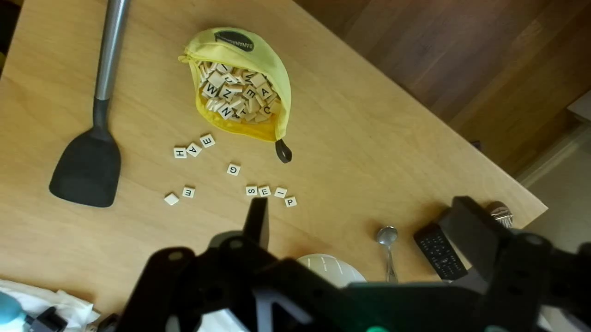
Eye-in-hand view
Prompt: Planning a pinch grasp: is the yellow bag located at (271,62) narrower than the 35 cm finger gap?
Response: Yes.

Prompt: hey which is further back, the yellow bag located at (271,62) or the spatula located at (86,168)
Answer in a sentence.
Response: From the camera's viewpoint, the farther of the yellow bag located at (271,62) and the spatula located at (86,168) is the spatula.

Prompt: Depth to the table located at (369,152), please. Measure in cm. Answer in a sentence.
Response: The table located at (369,152) lies at roughly 57.8 cm from the camera.

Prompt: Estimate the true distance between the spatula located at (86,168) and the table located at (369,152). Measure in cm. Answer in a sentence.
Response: The vector from the spatula located at (86,168) to the table located at (369,152) has a length of 45.6 cm.

